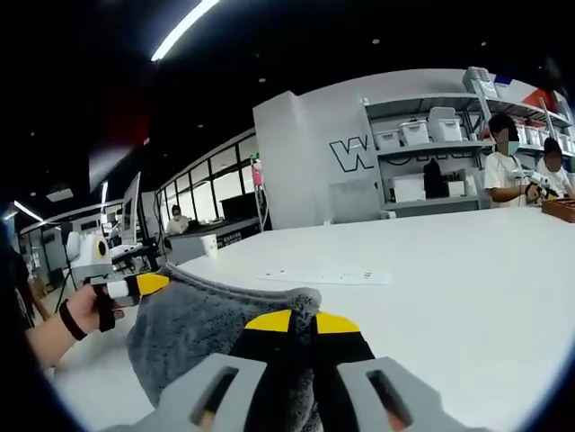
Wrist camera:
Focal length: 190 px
Input: distance the surface at (x=389, y=120) and the surface at (x=218, y=188)
Give it in m.
Output: about 3.85 metres
Input: How far into the scene is the towel seen at (x=192, y=328), counting from the camera, in m?
Output: about 0.14 metres
Input: Tell which is farther away: the surface at (x=314, y=116) or the surface at (x=431, y=121).
Output: the surface at (x=314, y=116)
